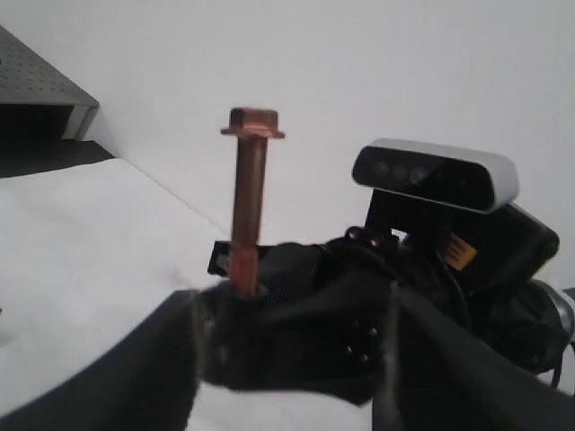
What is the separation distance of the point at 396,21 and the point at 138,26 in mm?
416

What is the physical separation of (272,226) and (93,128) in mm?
376

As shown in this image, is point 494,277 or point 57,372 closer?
point 494,277

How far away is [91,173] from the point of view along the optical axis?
0.705 m

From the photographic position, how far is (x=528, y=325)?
0.255 meters

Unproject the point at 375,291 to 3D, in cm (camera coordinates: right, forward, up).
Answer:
(3.8, 19.6, -4.2)

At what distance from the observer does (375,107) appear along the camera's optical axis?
0.657m

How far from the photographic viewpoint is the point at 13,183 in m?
0.580

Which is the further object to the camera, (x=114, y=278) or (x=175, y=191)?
(x=175, y=191)

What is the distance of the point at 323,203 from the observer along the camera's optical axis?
71.5 cm

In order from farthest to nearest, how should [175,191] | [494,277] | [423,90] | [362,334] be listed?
[175,191] → [423,90] → [494,277] → [362,334]

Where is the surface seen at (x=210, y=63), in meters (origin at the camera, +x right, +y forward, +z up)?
(-0.125, 0.717, 0.215)

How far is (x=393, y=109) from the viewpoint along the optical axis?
650 mm

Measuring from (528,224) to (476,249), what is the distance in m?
0.029

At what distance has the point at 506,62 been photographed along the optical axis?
0.594 m

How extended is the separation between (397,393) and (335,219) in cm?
61.6

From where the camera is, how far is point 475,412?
0.064 m

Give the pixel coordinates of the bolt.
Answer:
[249, 202]
